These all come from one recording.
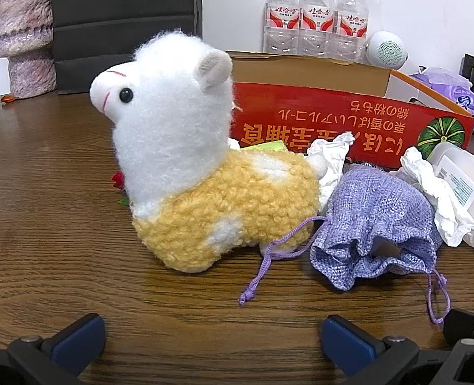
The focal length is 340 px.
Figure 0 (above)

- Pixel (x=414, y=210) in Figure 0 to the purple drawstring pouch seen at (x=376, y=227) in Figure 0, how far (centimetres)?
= 4.2
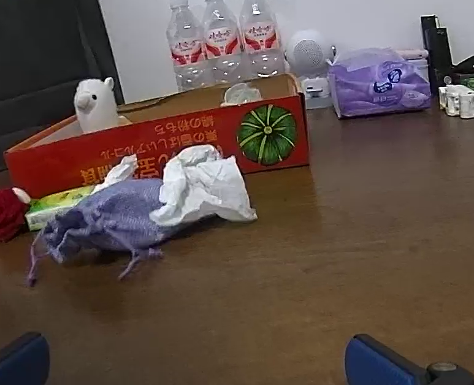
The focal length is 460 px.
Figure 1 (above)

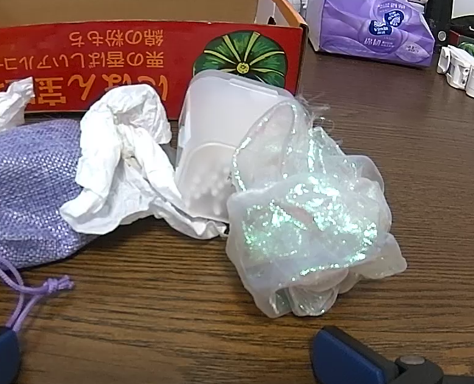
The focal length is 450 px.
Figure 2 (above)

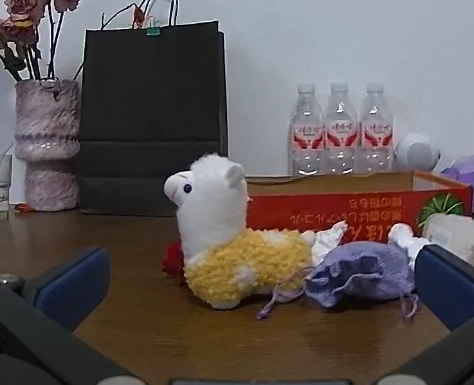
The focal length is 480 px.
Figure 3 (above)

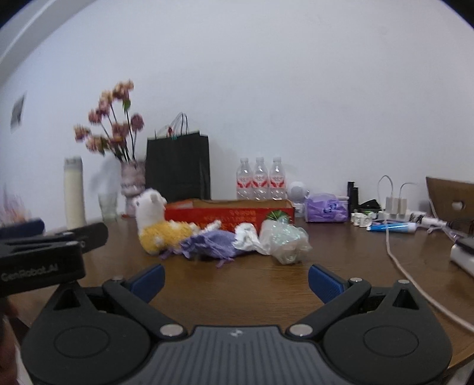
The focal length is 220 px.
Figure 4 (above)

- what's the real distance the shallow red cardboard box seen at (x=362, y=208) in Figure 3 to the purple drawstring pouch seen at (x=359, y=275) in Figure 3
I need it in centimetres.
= 17.3
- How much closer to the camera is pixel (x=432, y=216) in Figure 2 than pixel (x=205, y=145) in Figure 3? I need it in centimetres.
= 53.9
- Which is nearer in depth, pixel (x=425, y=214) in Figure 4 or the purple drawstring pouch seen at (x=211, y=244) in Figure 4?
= purple drawstring pouch seen at (x=211, y=244) in Figure 4
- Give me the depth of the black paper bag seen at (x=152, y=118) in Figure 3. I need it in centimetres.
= 77.9
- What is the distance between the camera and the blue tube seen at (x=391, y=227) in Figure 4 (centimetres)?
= 48.8
